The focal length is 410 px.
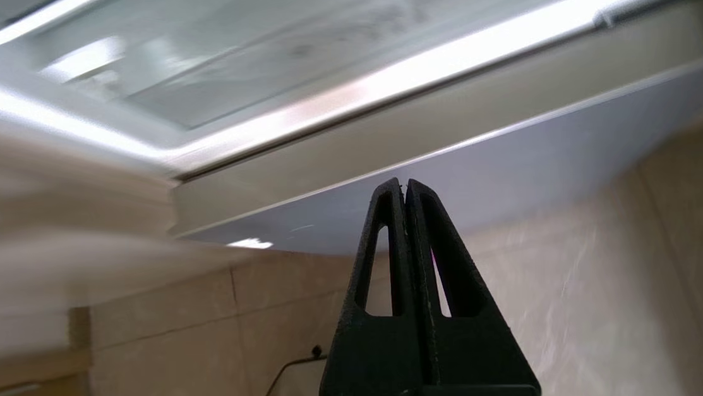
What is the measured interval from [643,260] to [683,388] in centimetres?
28.5

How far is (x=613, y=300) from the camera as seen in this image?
915mm

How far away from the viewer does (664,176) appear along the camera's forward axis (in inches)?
36.59

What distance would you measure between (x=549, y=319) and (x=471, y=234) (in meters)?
0.279

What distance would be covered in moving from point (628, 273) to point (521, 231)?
25.6 centimetres

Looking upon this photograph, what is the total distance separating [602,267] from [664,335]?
19.0 centimetres

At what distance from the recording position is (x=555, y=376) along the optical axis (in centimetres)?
92.8

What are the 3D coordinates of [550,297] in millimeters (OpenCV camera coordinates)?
(490, 246, 967)

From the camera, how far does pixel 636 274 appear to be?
90.7 cm

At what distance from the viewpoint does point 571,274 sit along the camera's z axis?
95.9 centimetres

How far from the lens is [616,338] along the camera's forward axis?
898mm

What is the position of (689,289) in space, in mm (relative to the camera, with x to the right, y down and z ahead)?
(760, 205, 862)

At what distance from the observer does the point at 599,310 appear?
36.27 inches

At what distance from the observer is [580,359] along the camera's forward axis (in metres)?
0.915
